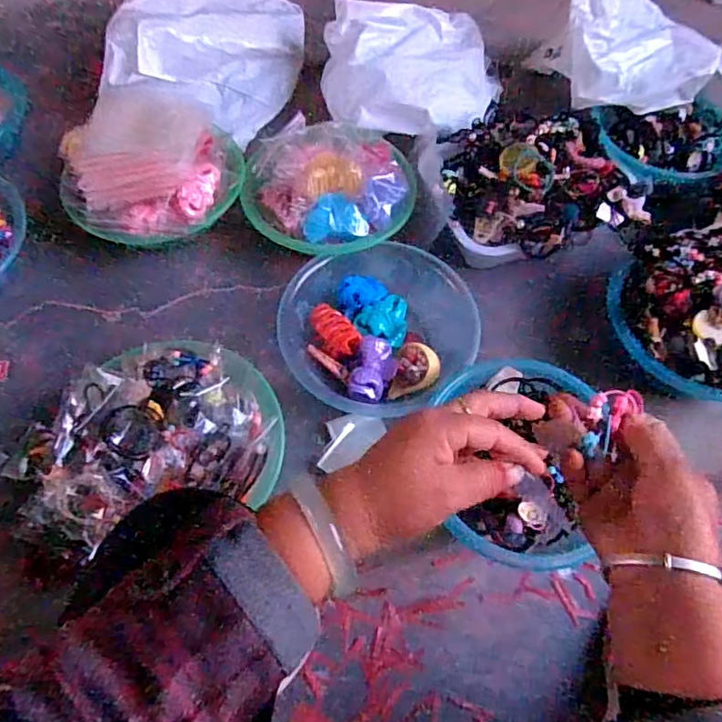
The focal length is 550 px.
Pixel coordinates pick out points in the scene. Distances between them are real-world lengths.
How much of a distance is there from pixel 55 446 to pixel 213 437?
0.154 metres

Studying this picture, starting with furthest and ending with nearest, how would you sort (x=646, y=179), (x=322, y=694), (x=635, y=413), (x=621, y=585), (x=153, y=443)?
(x=646, y=179) > (x=322, y=694) > (x=153, y=443) > (x=635, y=413) > (x=621, y=585)

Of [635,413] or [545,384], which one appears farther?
[545,384]

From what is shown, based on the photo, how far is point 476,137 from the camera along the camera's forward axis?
756 mm

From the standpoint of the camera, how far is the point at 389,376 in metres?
0.678

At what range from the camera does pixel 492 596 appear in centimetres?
76.7

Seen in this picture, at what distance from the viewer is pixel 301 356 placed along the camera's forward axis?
68.4 centimetres

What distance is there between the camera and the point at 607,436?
360mm

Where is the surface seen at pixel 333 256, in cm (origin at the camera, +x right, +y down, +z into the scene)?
(-3.6, -13.6, 71.9)

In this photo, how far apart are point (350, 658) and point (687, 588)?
539 mm

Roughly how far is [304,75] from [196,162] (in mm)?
399

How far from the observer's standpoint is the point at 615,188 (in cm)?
73.1

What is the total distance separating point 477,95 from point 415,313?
1.358 ft

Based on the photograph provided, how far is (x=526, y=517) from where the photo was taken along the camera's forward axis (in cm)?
58.6

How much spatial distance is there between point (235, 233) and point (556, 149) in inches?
17.54

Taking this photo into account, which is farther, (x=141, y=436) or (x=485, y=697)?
(x=485, y=697)

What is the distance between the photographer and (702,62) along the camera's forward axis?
0.830 m

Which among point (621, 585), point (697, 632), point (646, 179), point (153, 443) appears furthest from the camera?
point (646, 179)

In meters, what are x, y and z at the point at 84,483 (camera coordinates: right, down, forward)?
(-0.266, 0.117, 0.542)

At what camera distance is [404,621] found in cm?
75.5

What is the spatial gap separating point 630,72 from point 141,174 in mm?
748

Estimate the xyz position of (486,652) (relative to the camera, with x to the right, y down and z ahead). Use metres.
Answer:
(0.168, 0.386, 0.743)

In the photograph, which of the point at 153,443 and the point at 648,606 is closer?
the point at 648,606
